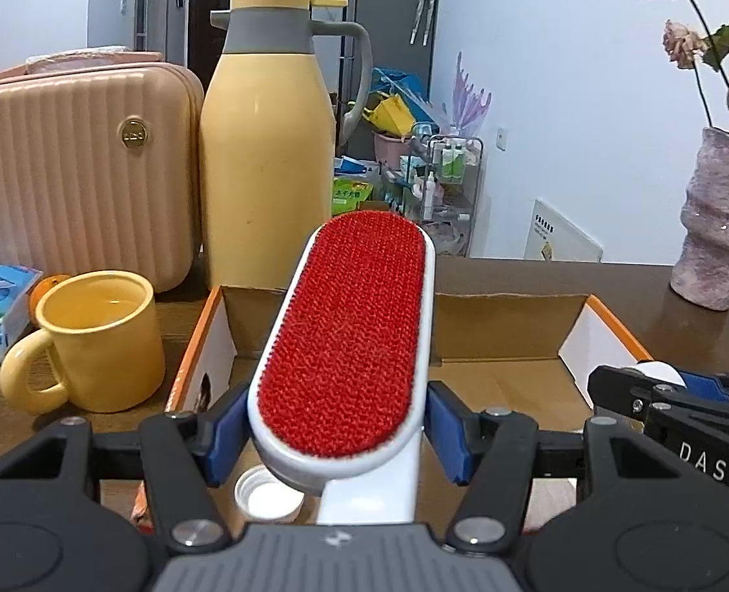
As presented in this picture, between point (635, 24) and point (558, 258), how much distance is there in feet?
2.387

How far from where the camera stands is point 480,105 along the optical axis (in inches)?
79.19

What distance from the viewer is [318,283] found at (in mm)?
171

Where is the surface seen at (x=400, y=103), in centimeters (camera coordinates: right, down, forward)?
(20.6, -104.9, 249.6)

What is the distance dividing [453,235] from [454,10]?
1.266 metres

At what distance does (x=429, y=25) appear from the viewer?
103.90 inches

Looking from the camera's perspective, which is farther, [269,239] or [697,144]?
[697,144]

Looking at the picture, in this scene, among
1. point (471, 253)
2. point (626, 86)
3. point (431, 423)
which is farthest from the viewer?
point (471, 253)

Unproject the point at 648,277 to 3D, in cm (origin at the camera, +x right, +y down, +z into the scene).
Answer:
(43.0, -2.2, 63.9)

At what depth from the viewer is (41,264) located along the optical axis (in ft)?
1.396

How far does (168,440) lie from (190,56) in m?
4.851

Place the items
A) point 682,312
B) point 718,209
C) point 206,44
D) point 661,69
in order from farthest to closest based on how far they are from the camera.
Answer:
point 206,44 > point 661,69 > point 682,312 > point 718,209

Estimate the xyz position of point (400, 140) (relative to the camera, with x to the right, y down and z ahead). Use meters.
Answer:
(0.196, -0.819, 2.458)

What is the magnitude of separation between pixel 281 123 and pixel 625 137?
1.011 metres

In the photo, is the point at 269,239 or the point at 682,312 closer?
the point at 269,239

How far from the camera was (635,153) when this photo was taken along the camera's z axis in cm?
102.5

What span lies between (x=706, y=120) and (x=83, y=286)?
3.561ft

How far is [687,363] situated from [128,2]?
11.271ft

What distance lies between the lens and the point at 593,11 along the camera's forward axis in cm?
109.8

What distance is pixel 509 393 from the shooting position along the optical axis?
0.391 metres

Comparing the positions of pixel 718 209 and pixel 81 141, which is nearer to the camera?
pixel 81 141

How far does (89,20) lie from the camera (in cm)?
197.3

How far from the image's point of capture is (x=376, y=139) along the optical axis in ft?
9.046
